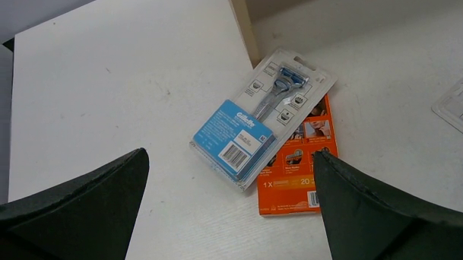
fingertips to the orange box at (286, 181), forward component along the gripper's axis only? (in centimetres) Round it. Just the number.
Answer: 9
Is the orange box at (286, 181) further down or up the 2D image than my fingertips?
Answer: down
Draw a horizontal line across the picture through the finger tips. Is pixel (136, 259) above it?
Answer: no
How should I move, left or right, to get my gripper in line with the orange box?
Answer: right
